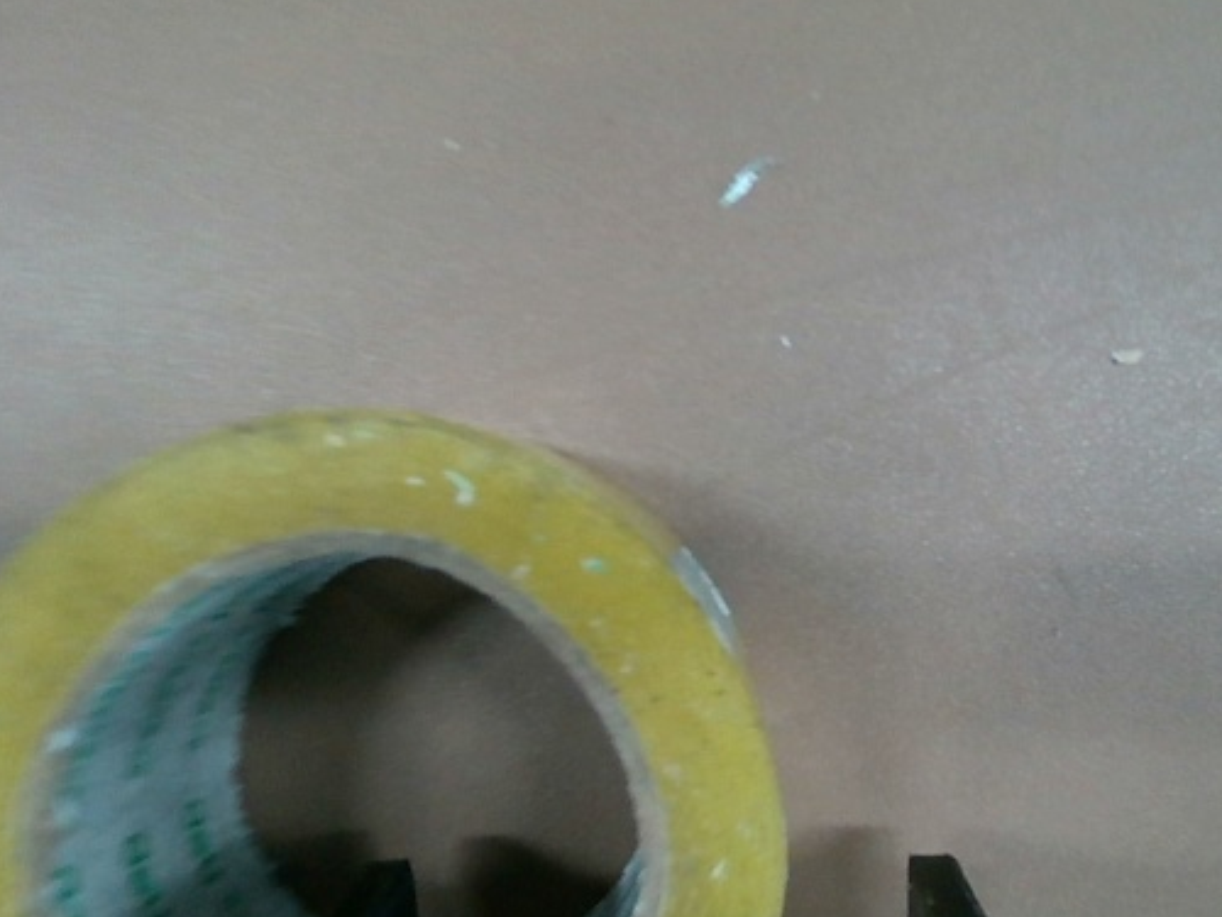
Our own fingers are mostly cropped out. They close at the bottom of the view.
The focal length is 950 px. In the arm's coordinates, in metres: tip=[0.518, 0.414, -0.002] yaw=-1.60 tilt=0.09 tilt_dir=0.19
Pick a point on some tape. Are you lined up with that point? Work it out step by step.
Tape: pixel (113, 896)
Going straight down, the gripper lands at: (662, 883)
Gap right in the image ≈ -0.072 m
Gap up in the image ≈ 0.013 m
Image right, in the arm's axes = (cos(yaw), sin(yaw)) = (cos(-1.60), sin(-1.60)) = (-0.029, -1.000)
Image up, in the arm's axes = (-sin(yaw), cos(yaw)) = (1.000, -0.029)
Move = gap right × image right + gap up × image up = -0.072 × (-0.029, -1.000) + 0.013 × (1.000, -0.029) = (0.015, 0.072) m
Goal = tip + move = (0.518, 0.414) + (0.015, 0.072) = (0.533, 0.486) m
Length of the move = √(0.015² + 0.072²) = 0.074 m
Lined up (within 0.02 m)? 0.074 ≥ 0.02, so no
